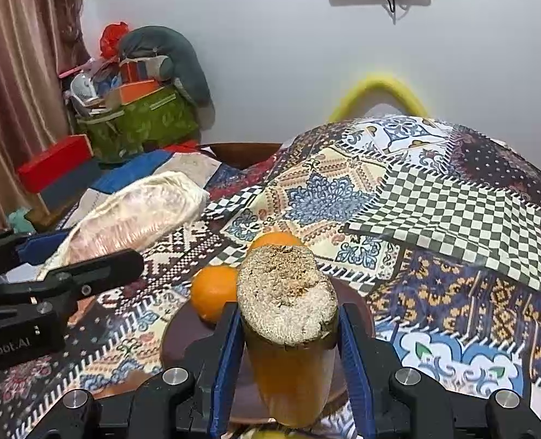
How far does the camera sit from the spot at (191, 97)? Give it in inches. 64.2
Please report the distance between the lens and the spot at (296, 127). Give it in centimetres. 159.7
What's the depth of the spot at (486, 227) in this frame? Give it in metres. 0.380
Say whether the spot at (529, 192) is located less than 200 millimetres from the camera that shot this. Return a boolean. false
